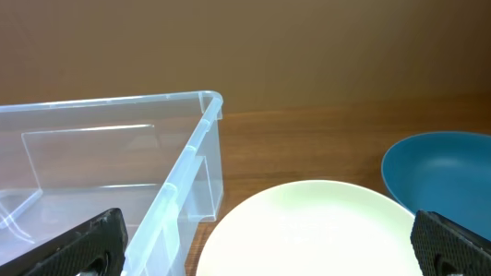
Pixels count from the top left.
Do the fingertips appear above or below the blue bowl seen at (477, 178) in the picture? below
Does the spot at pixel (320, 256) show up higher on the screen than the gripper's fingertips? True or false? false
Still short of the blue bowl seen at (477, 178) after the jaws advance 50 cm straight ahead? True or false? false
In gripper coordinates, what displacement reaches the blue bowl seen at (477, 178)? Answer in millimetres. right by 256, down by 162, forward by 242
